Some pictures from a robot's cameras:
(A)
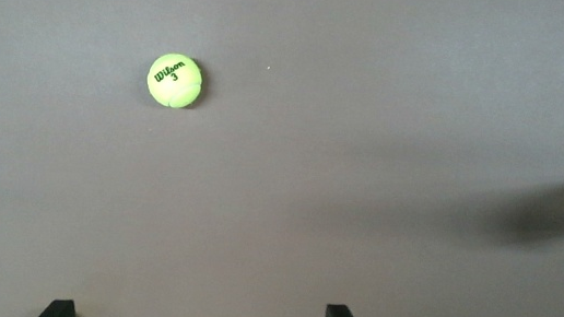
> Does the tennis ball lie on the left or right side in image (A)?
left
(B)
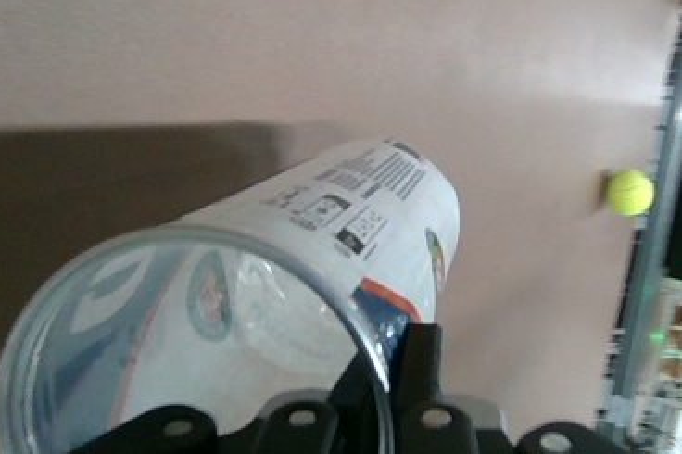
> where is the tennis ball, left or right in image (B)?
right
